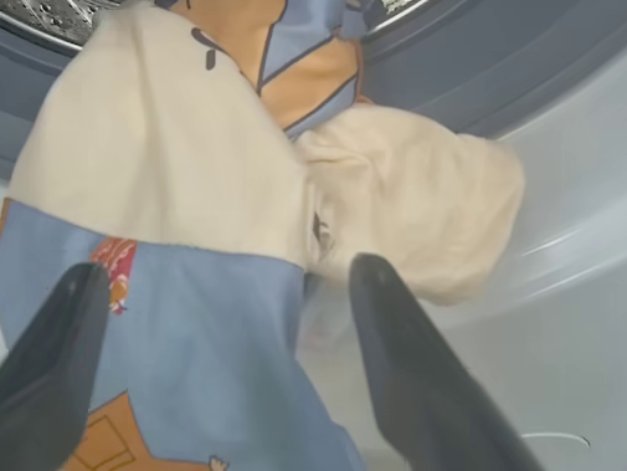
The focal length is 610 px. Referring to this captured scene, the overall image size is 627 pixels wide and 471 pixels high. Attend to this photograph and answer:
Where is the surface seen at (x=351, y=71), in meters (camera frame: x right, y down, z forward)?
(0.012, -0.053, 0.198)

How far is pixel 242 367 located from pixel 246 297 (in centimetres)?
1.7

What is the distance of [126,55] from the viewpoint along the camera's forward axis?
19.7 cm

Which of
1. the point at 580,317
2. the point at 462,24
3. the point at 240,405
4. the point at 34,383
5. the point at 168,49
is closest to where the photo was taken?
the point at 34,383

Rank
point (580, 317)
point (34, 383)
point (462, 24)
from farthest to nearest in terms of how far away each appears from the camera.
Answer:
point (580, 317) → point (462, 24) → point (34, 383)

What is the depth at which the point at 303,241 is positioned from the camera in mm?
151

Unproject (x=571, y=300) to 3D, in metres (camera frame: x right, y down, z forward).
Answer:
(0.110, 0.027, 0.283)

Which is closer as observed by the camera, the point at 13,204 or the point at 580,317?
the point at 13,204

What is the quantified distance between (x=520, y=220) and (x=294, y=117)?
122 mm

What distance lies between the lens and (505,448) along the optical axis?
0.072m

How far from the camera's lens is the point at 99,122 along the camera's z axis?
18.1 cm

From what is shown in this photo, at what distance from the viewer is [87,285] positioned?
90mm

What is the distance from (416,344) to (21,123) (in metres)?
0.171

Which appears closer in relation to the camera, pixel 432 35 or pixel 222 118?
pixel 222 118

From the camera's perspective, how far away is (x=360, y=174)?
0.608 ft

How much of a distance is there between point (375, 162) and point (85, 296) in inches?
4.70

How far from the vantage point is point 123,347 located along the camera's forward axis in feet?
0.519

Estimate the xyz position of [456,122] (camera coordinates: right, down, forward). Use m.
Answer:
(0.049, -0.040, 0.220)

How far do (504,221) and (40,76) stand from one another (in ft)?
0.608

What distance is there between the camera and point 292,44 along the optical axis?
7.25 inches

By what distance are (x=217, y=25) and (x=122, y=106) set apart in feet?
0.140

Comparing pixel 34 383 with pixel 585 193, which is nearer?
pixel 34 383

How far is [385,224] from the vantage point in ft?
0.592
